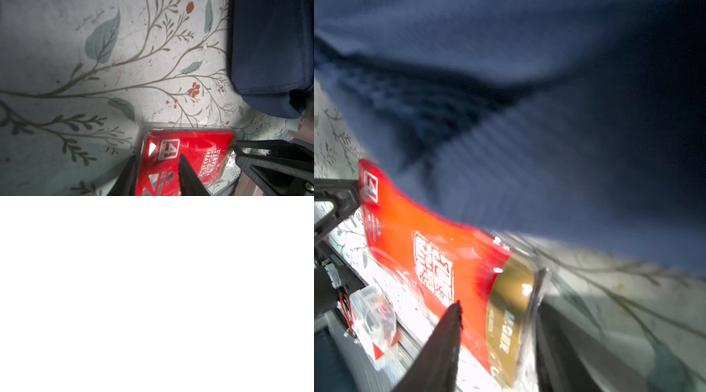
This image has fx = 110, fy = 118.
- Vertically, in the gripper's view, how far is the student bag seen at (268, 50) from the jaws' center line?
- Up: 7.9 centimetres.
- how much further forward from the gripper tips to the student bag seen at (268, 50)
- About 3.8 centimetres.
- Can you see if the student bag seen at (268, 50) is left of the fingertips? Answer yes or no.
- No.
